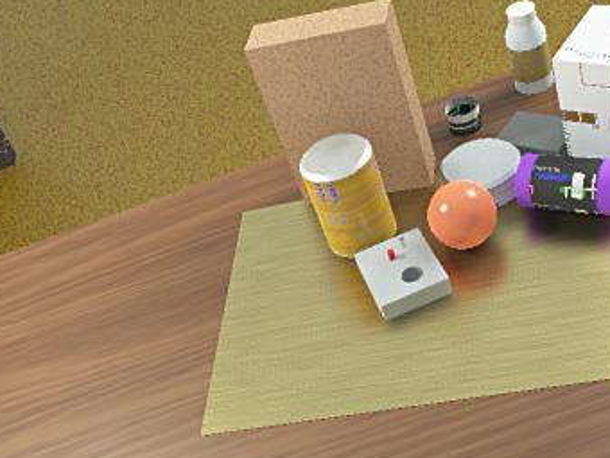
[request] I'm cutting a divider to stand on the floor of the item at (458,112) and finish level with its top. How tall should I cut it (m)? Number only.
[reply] 0.023
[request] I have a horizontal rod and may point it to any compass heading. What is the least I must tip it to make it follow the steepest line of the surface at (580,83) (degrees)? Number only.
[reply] 90
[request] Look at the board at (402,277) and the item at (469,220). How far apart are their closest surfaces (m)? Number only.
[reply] 0.010
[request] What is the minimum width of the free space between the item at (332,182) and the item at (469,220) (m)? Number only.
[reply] 0.047
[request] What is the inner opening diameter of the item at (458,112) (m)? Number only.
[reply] 0.035
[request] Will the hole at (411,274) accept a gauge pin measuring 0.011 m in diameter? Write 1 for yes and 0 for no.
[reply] 1
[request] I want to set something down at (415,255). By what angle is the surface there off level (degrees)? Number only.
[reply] 1
